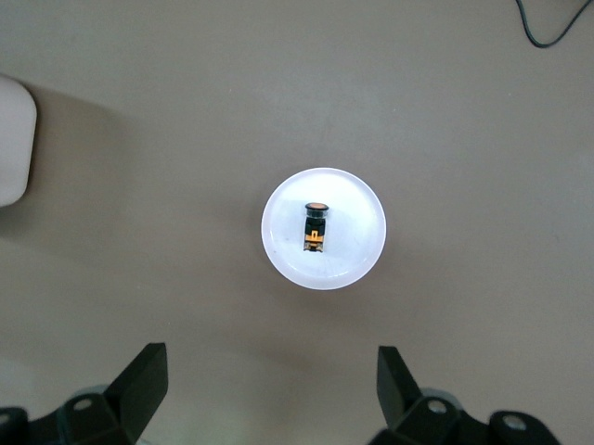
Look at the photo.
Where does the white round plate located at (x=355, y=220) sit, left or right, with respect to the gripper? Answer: Should be right.
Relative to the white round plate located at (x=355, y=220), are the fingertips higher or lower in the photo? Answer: In the photo, the fingertips appear lower than the white round plate located at (x=355, y=220).
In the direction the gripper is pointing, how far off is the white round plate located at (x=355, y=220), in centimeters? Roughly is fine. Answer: Around 38 cm forward.
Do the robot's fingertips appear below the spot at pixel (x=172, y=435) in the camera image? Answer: No.
